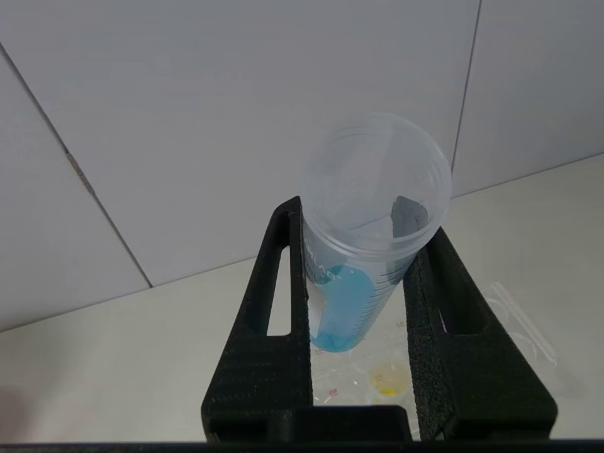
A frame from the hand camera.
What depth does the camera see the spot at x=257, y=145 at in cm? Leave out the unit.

40.9

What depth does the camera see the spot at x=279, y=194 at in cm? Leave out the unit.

46.0

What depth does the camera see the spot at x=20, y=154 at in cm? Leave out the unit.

35.2

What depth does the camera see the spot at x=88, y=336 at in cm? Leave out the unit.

47.1

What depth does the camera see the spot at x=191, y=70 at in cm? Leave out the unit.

34.2

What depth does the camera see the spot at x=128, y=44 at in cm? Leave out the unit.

31.7

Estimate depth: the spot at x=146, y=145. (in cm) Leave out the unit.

37.7

